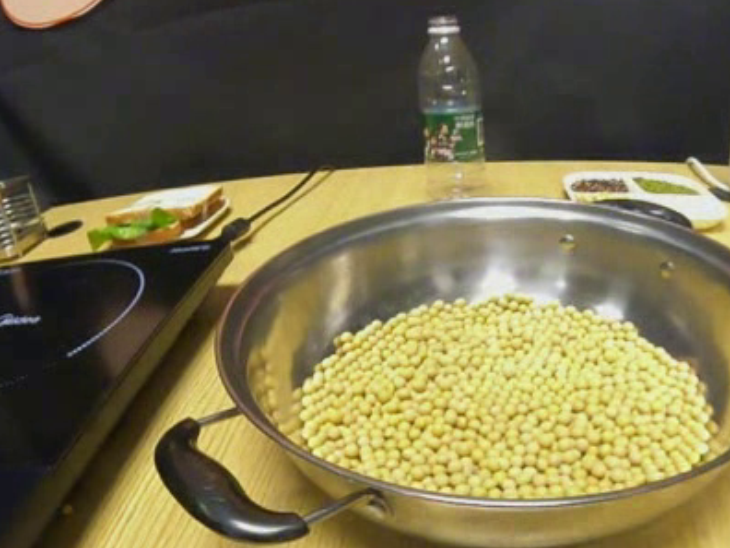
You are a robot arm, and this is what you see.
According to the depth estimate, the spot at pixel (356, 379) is 27.7 cm from the camera.
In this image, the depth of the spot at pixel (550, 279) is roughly 33.2 cm.
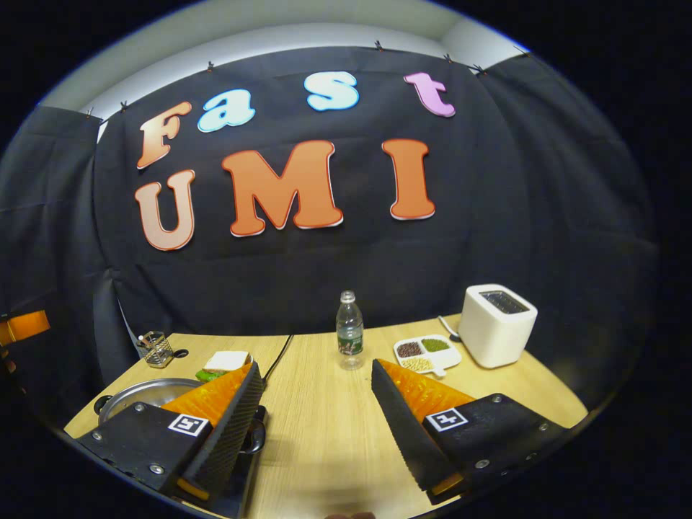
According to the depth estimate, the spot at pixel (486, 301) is 45.8 cm from the camera.
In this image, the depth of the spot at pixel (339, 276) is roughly 72.8 cm.
